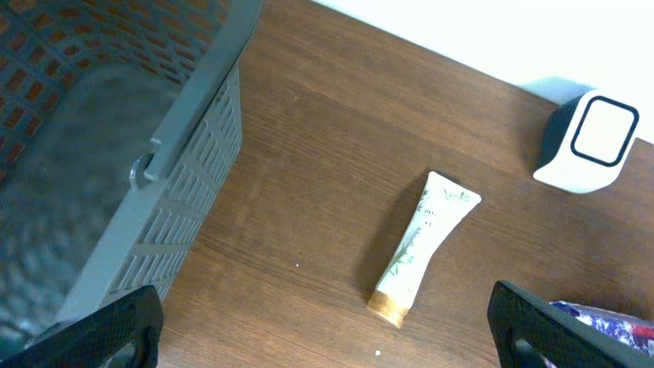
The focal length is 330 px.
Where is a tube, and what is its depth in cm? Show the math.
Position in the image: (448, 200)
Edge pixels: (385, 319), (456, 184)
Apparent size = √((456 - 385)² + (319 - 184)²) = 153 px
True size ≈ 21.0 cm
Depth = focal length × true size / apparent size = 330 × 21.0 / 153 = 45.3 cm
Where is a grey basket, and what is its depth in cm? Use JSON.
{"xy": [176, 39], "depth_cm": 37.2}
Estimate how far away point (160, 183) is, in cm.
20.2
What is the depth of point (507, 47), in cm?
48.5
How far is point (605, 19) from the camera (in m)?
0.40
